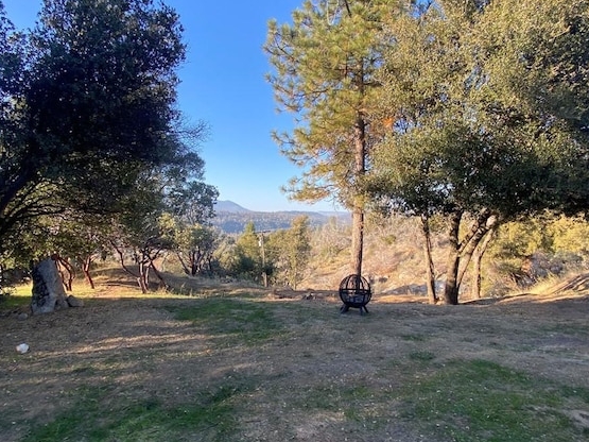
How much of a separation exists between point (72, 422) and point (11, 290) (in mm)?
9269

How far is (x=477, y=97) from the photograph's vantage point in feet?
22.5

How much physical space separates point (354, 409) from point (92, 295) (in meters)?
10.6

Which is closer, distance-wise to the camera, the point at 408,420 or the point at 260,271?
the point at 408,420

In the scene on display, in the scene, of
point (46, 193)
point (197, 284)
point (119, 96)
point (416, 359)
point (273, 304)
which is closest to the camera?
point (416, 359)

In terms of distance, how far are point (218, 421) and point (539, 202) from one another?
7.58 m

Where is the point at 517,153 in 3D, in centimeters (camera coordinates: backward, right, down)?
(-678, 429, -129)

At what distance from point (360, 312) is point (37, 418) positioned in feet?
18.2

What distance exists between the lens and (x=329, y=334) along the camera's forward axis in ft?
19.0

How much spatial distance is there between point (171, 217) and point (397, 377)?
1406cm

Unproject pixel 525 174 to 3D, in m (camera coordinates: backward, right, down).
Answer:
(-6.73, 4.42, -0.88)

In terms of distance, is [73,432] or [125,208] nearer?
[73,432]

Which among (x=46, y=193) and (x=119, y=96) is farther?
(x=46, y=193)

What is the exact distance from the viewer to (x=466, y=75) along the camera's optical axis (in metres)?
7.41

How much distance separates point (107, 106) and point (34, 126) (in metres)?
1.26

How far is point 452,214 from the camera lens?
907 centimetres

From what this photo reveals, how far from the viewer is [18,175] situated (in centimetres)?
613

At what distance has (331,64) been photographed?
388 inches

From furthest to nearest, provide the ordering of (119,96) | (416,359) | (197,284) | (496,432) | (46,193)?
1. (197,284)
2. (46,193)
3. (119,96)
4. (416,359)
5. (496,432)

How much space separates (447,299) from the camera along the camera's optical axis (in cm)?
1005

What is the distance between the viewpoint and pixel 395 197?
28.6ft

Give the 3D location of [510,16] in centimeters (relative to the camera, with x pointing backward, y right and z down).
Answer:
(-672, 410, -386)

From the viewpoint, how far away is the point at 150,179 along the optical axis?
8.57m
